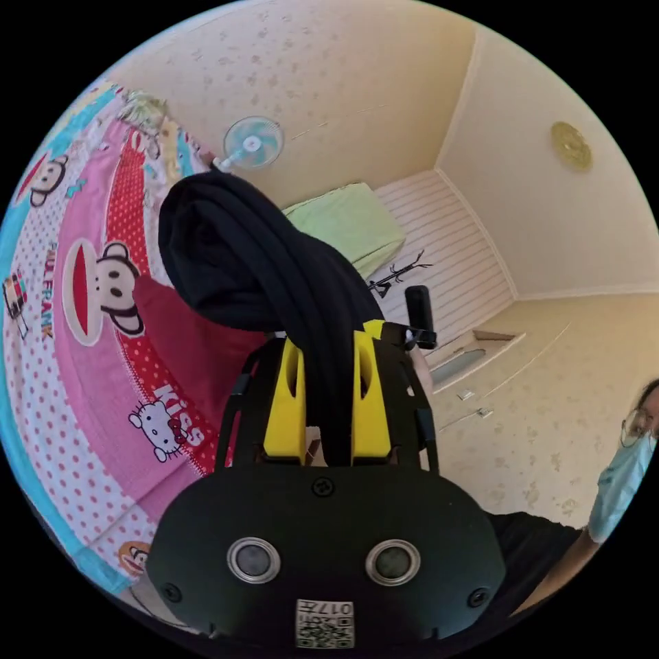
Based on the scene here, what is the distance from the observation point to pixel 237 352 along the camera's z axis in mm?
339

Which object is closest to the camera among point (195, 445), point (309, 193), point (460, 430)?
point (195, 445)

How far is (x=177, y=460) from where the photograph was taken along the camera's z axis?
191 millimetres

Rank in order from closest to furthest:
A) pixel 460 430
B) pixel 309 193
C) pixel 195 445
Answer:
pixel 195 445, pixel 460 430, pixel 309 193

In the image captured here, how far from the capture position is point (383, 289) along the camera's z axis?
2015 millimetres

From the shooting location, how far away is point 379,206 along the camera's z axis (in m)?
1.748

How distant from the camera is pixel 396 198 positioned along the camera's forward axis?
1.943 meters

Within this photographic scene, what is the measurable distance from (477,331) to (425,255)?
3.626 feet

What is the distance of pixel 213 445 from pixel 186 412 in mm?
73

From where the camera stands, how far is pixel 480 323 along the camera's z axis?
2.010 m

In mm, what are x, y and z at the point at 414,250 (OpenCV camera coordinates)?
(926, -998, 1976)

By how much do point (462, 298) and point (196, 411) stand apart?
255.6 centimetres

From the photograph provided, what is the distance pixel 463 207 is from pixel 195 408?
3102 mm

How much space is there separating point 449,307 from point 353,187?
69.18 inches

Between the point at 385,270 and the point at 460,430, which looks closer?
the point at 460,430

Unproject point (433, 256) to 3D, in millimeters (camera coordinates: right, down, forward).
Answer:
(1166, -952, 1965)

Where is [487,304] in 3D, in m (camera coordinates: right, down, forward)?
(1.951, -0.426, 1.966)

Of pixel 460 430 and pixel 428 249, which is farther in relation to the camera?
pixel 428 249

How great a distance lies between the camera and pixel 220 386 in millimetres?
295

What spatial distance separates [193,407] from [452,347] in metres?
2.473

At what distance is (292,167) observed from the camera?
1265mm

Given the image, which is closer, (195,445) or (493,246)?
(195,445)

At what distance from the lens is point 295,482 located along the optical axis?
0.047 m
